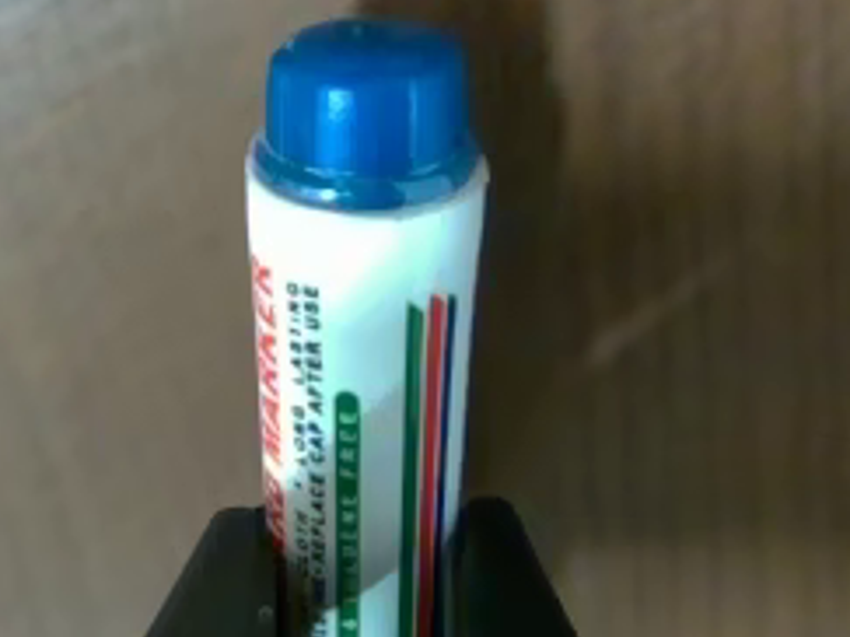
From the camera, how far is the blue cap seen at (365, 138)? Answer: 6.9 centimeters
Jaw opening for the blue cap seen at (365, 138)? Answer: 1.2 centimeters
